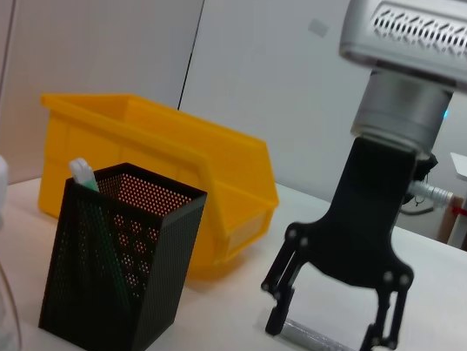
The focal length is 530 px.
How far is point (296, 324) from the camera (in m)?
0.43
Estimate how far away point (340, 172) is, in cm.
87.7
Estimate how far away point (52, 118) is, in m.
0.50
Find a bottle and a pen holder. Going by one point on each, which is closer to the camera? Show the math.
Bottle: at (3, 334), depth ~ 15.5 cm
Pen holder: at (125, 237), depth ~ 33.2 cm
Depths: 15.5 < 33.2
Closer to the camera: bottle
